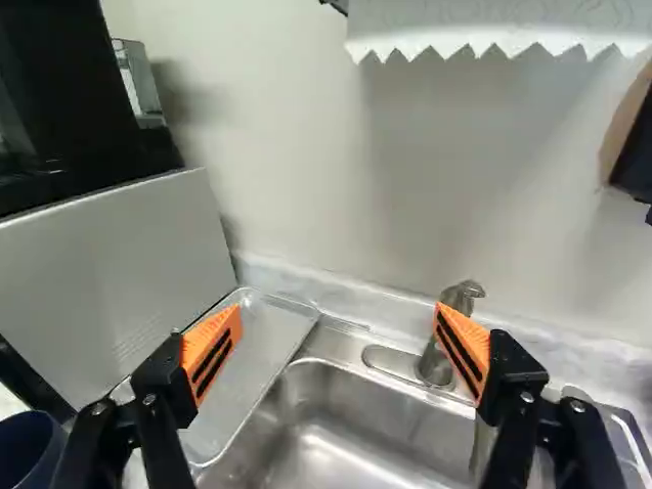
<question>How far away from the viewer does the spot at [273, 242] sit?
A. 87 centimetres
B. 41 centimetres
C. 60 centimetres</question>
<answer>C. 60 centimetres</answer>
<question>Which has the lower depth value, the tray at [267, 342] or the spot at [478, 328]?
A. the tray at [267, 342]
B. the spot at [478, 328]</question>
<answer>B. the spot at [478, 328]</answer>
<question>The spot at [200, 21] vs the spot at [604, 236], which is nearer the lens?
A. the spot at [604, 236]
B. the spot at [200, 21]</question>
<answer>A. the spot at [604, 236]</answer>
